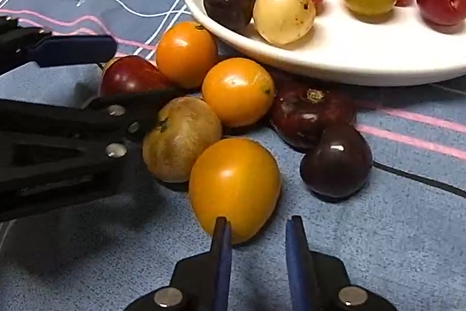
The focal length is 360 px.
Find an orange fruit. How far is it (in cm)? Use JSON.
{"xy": [237, 89], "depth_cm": 16.9}
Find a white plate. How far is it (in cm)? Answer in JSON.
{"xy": [400, 49], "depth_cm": 20.7}
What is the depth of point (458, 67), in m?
0.15
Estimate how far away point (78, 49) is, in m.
0.18
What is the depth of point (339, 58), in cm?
20.7
